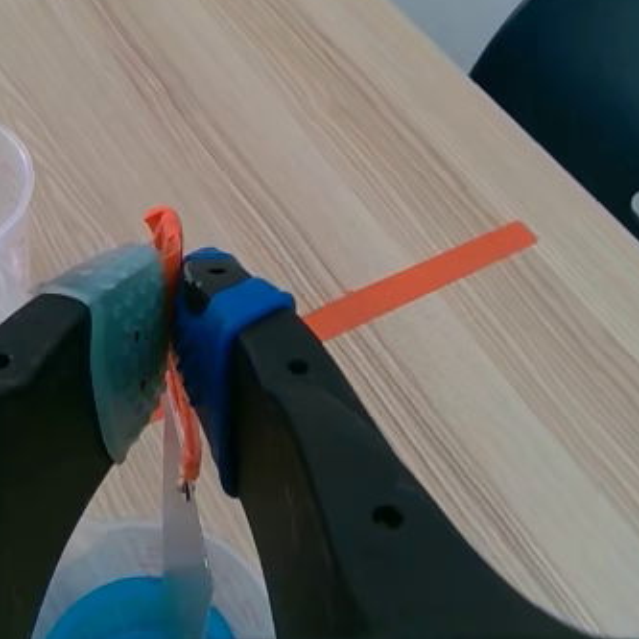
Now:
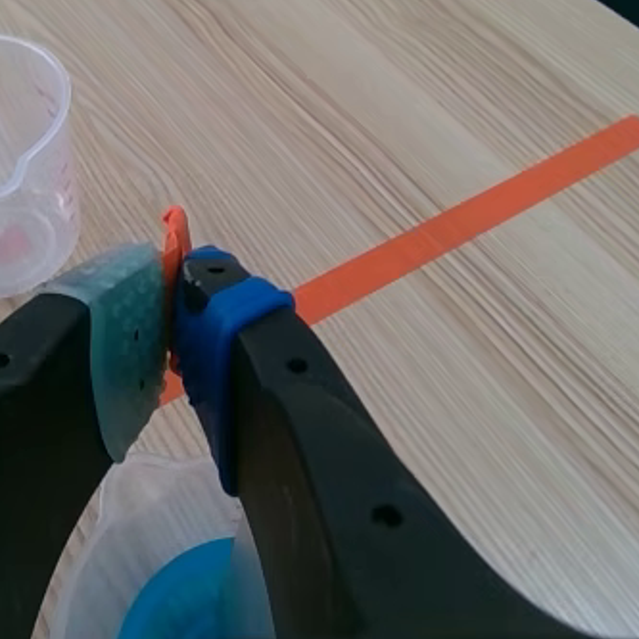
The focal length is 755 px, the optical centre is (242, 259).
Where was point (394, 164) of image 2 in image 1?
[309, 246]
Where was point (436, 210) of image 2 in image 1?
[341, 292]
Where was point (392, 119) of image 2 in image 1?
[312, 204]
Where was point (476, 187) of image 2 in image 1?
[377, 274]
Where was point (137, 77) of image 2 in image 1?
[90, 140]
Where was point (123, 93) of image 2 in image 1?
[77, 154]
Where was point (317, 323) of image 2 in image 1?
hidden
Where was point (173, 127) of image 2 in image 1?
[119, 192]
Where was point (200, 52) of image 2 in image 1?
[149, 122]
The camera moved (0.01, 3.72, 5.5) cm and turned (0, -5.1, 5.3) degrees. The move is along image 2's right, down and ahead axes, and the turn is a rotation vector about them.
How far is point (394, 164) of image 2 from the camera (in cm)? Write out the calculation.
Match in image 1: (309, 246)
Lens distortion: small
Without the rotation = (309, 246) rotated by (0, 5.1, -5.3) degrees = (376, 237)
Shift in y = 237 - 164 = 73 px
Pixels from centre = 237 - 259 = -22 px
Depth = (focal length · move down - pixels from centre · move ahead) / shift = (755 · 3.72 - (-22) · 5.5) / 73 = (2808.6 - (-121)) / 73 = 2929.6 / 73 = 40.1 cm
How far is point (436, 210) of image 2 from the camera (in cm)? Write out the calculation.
Match in image 1: (341, 292)
Lens distortion: small
Without the rotation = (341, 292) rotated by (0, 5.1, -5.3) degrees = (413, 280)
Shift in y = 280 - 210 = 70 px
Pixels from centre = 280 - 259 = 21 px
Depth = (focal length · move down - pixels from centre · move ahead) / shift = (755 · 3.72 - 21 · 5.5) / 70 = (2808.6 - 115.5) / 70 = 2693.1 / 70 = 38.5 cm
